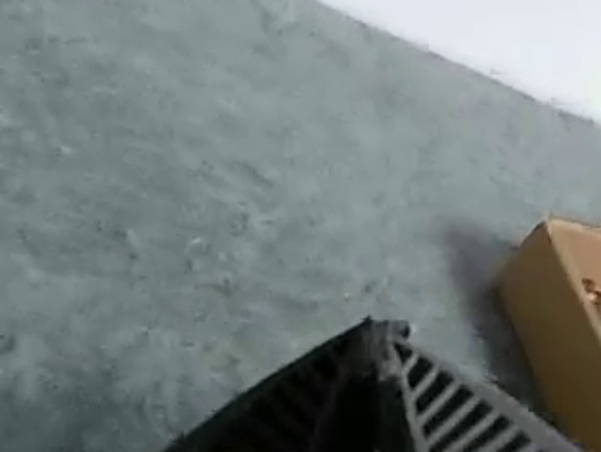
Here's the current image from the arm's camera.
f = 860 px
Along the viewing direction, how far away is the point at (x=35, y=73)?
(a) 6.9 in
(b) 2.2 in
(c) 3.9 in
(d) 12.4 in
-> (d) 12.4 in
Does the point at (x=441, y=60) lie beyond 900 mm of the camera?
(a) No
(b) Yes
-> (a) No
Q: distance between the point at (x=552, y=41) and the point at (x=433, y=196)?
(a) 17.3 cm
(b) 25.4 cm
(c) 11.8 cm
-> (a) 17.3 cm
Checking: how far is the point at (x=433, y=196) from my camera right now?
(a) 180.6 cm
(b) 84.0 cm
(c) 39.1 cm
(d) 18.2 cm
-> (c) 39.1 cm
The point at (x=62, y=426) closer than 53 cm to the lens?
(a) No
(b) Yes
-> (b) Yes
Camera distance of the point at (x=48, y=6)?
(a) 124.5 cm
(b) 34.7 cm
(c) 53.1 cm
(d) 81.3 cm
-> (b) 34.7 cm
